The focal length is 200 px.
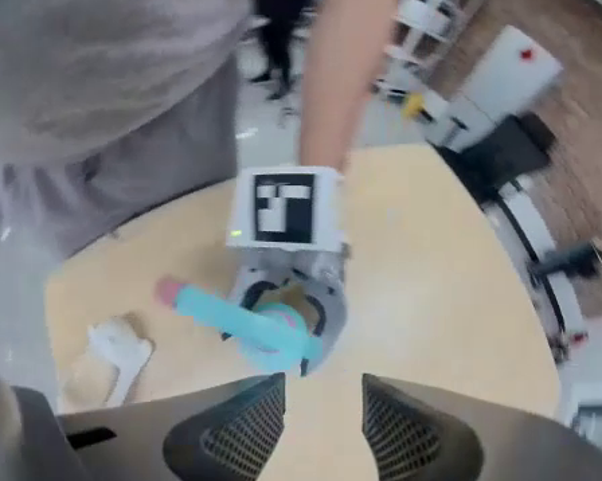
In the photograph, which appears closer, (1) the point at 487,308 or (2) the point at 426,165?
(1) the point at 487,308

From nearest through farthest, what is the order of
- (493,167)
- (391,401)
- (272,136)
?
(391,401), (493,167), (272,136)

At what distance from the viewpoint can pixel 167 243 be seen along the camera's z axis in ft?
1.058

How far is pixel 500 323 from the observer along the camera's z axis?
31.5cm

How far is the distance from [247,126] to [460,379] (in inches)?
83.47

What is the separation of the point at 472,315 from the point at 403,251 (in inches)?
8.14

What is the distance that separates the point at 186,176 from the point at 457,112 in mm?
2502

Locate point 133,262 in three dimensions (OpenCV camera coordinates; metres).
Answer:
(-0.285, 0.027, 0.298)

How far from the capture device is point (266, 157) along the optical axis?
162.3cm

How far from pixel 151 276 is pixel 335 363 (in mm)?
321

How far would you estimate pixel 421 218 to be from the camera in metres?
0.414

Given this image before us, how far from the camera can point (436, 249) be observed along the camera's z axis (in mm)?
380

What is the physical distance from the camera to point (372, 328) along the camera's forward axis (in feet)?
0.955

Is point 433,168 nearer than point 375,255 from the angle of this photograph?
No

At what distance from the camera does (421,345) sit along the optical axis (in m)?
0.282

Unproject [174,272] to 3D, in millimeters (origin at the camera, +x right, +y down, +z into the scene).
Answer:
(-204, 44, 300)

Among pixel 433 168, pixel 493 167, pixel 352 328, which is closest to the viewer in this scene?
pixel 352 328

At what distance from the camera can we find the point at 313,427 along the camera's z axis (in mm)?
210

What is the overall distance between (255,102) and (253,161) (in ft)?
2.988

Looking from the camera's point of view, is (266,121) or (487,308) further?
(266,121)

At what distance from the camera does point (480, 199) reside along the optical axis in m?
1.092

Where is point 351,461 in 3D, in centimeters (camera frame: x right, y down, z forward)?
(6.7, 31.9, 18.5)

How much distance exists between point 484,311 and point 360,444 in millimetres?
376
